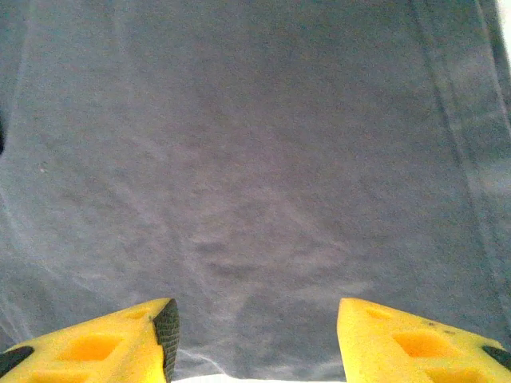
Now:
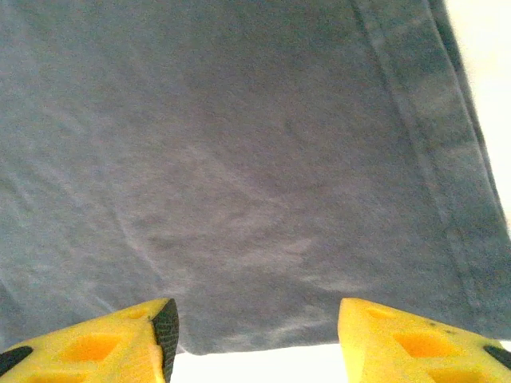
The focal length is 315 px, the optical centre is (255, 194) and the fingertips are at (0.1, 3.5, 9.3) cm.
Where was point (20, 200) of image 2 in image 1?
[85, 213]
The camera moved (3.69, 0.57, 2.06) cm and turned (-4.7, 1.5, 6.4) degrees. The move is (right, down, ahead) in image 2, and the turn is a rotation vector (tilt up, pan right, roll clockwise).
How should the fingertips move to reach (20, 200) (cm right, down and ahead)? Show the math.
Match in image 1: (85, 213)
Lens distortion: small
Corrected for the turn = (85, 213) rotated by (4.7, -1.5, -6.4) degrees = (77, 207)
Disparity in x = 77 - 20 = 57 px
Pixels from centre = 77 - 255 = -178 px
Depth = (focal length × move right - pixels from centre × move ahead) / disparity = (315 × 3.69 - (-178) × 2.06) / 57 = (1162.35 - (-366.68)) / 57 = 1529.03 / 57 = 26.8 cm
Right of the camera ≈ -20.3 cm
Down from the camera ≈ 0.5 cm
Offset = (right, down, depth) - fingertips = (-20.3, 0.5, 26.8) - (0.1, 3.5, 9.3) = (-20.4, -3.0, 17.5) cm
Between the fingers? no
